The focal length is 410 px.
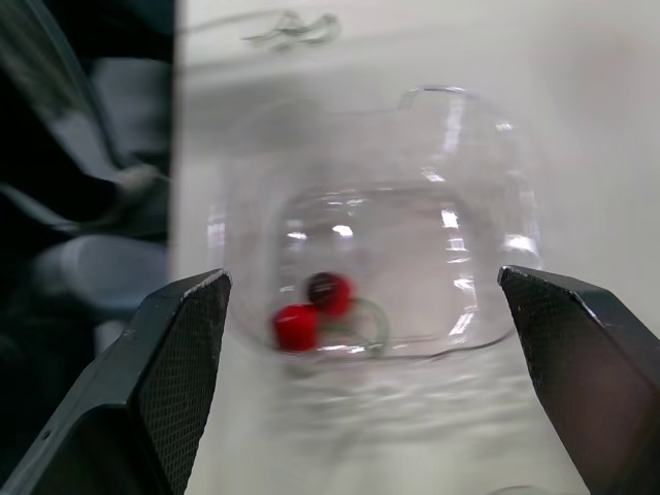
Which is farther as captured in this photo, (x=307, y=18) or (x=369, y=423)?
(x=307, y=18)

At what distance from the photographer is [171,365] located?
66 mm

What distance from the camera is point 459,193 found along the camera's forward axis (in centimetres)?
28.2

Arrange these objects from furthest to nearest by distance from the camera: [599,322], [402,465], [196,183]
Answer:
[196,183]
[402,465]
[599,322]

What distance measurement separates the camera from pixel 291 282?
10.64 inches

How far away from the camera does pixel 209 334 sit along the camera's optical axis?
8.5 centimetres

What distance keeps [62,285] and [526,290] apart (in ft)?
1.411

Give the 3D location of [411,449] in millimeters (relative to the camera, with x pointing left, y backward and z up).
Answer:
(-44, -224, -111)

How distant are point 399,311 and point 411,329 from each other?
1.3 cm

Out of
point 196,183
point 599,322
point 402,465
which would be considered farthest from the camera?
point 196,183

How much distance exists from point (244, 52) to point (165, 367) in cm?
35.6

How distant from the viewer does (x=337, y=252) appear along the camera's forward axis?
0.909ft

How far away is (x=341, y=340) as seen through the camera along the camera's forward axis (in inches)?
9.95

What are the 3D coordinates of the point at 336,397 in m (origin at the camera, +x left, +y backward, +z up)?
(-0.002, -0.238, -0.087)

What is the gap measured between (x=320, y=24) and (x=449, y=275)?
259 millimetres

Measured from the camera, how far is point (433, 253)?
10.68 inches

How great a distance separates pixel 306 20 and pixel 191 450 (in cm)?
38.5

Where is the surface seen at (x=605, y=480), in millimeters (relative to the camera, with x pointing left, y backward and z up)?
(-45, -66, -38)

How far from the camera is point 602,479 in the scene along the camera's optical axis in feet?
0.217

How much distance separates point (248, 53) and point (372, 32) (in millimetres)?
113

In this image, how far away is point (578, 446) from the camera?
0.071 metres

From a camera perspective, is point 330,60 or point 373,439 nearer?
point 373,439
